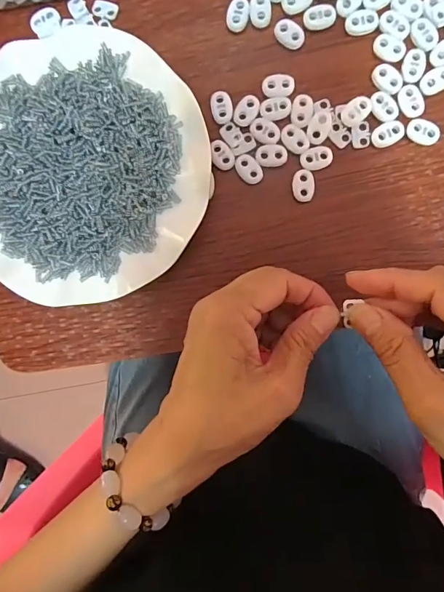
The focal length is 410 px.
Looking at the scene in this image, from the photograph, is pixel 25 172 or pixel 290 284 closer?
pixel 290 284

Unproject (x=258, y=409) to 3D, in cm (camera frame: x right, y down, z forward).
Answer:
(1.8, 5.6, 20.5)

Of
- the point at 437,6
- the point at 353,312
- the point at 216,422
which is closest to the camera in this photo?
the point at 216,422

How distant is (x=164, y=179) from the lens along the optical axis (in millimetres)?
293

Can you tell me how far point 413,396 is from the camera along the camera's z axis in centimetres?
20.1

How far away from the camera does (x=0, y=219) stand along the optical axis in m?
0.30

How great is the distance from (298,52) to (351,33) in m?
0.04

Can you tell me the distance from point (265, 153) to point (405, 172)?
102mm

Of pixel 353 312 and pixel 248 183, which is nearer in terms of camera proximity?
pixel 353 312

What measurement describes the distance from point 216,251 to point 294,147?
0.09 meters

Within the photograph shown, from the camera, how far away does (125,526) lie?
217 millimetres

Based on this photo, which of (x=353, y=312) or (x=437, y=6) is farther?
(x=437, y=6)

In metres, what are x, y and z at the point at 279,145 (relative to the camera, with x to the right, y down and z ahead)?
(0.041, -0.109, 0.299)

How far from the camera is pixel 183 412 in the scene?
210 millimetres

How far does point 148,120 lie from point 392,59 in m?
0.18

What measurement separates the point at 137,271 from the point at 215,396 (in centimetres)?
12.6

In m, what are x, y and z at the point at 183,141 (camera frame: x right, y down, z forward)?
(-0.027, -0.108, 0.289)

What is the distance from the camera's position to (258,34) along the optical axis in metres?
0.30

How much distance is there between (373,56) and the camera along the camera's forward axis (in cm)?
29.2

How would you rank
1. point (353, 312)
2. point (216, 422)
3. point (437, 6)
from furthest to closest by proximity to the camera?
point (437, 6), point (353, 312), point (216, 422)

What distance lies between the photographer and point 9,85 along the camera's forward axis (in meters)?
0.29

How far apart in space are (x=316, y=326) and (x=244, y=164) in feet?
0.45

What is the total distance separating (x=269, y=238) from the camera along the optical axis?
0.31 m
